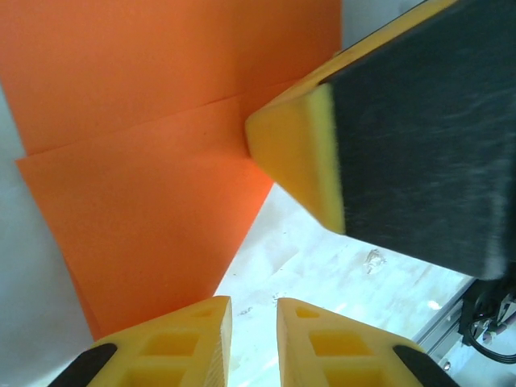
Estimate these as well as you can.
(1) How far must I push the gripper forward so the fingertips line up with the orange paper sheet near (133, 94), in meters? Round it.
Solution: 0.01 meters
